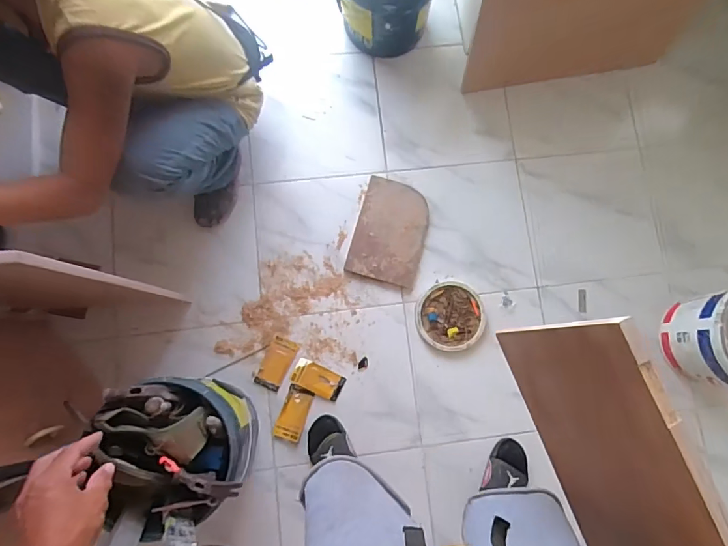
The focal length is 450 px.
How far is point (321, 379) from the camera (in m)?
1.166
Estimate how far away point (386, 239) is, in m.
1.262
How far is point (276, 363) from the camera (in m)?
1.173
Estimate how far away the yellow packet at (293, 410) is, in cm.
115.8
